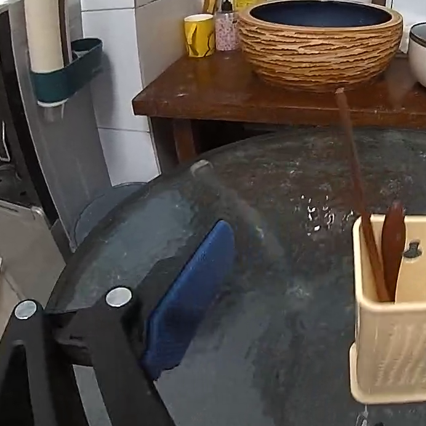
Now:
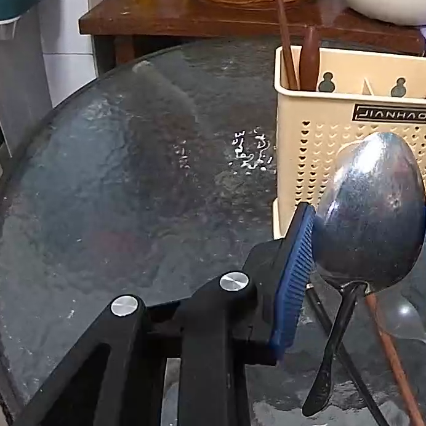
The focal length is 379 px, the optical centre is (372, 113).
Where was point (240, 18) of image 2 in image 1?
[304, 102]
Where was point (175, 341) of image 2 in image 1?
on the gripper
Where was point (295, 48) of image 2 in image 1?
[377, 220]
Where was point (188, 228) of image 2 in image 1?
[257, 377]
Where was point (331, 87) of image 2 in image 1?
[417, 254]
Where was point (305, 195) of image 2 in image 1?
[387, 371]
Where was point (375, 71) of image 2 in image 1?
out of view
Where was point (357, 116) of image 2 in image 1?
out of view
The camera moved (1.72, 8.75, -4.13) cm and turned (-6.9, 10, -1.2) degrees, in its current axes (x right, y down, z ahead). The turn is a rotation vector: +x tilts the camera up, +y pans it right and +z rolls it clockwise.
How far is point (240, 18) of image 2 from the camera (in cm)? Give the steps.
In image 1: (304, 102)
Lens distortion: too large to triangulate
Depth ≈ 74.6 cm
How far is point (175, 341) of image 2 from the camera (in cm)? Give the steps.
In image 1: it moves with the camera, so can't triangulate
Depth ≈ 6.2 cm
